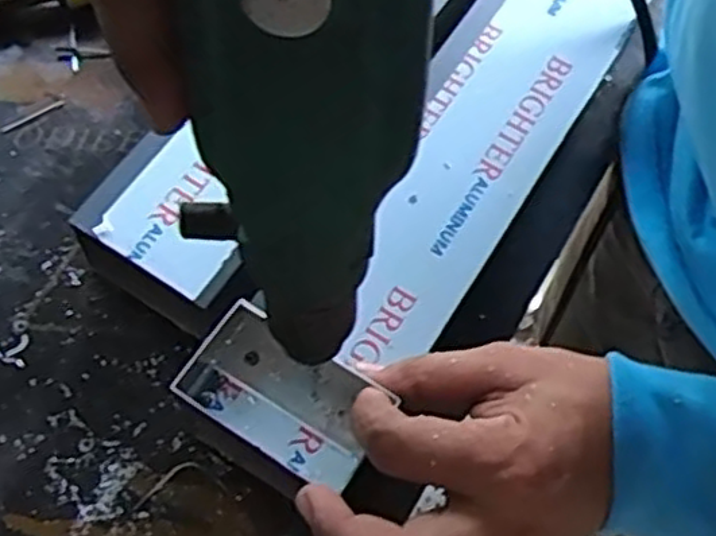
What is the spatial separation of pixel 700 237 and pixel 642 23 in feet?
0.40

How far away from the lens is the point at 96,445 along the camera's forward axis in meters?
0.38

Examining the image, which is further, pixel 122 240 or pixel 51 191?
pixel 51 191

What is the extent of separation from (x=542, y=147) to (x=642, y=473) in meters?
0.16

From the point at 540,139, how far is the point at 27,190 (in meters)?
0.26

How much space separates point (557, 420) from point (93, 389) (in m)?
0.21

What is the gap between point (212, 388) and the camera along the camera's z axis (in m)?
0.35

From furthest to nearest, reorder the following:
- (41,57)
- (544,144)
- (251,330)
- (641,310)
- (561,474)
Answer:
(641,310), (41,57), (544,144), (251,330), (561,474)

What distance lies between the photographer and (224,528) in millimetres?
367

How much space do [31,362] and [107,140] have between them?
12.7cm

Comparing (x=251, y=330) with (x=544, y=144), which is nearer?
(x=251, y=330)

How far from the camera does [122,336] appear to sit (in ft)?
1.32

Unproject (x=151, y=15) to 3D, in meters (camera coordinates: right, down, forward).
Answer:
(-0.043, -0.053, 0.178)

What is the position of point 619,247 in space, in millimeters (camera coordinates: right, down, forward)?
(162, -13, 529)

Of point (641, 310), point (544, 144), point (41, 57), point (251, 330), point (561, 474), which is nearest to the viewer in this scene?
point (561, 474)

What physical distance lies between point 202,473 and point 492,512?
0.15 meters

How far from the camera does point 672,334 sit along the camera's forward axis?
0.45 m

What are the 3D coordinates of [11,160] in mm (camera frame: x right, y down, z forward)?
(-182, -56, 444)

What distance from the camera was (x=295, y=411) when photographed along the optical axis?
344mm

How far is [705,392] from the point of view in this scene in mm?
310

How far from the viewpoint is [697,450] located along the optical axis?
0.30 metres

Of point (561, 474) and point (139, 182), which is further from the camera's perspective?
point (139, 182)

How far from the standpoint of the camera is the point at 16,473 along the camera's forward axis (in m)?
0.37
